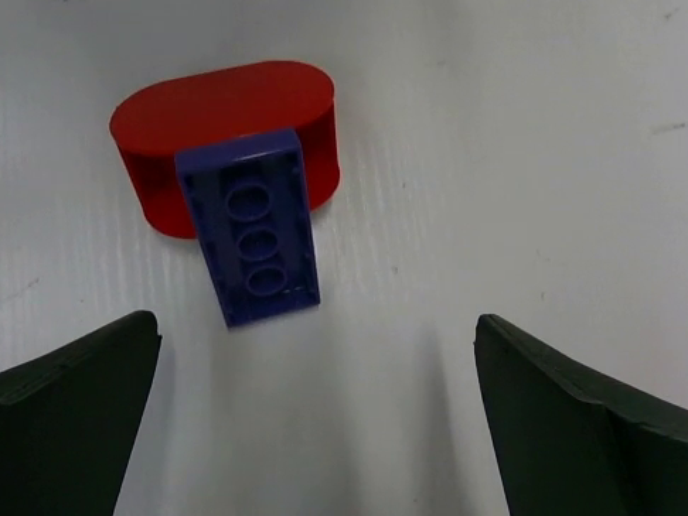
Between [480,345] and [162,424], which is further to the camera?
[162,424]

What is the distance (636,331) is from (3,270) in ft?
0.723

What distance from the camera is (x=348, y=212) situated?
7.61 inches

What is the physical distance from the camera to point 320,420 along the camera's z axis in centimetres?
18.6

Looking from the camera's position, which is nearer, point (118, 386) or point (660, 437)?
point (660, 437)

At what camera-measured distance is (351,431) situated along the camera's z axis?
0.612 ft

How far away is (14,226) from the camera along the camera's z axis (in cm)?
17.7

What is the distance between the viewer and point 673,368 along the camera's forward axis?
20.6 cm

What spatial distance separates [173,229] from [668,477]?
136mm

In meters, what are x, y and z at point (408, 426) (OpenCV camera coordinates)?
(0.022, 0.057, 0.190)

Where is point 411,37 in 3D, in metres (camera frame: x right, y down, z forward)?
(0.025, -0.081, 0.203)

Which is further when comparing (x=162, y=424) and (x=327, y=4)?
(x=327, y=4)

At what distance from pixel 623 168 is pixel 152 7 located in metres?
0.182

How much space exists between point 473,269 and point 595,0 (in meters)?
0.118

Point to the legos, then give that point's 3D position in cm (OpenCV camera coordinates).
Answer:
[255,238], at (-2.5, -0.6, 15.9)

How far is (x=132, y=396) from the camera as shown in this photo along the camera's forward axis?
0.132 m

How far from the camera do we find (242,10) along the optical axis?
0.194 metres

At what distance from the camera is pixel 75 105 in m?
0.183
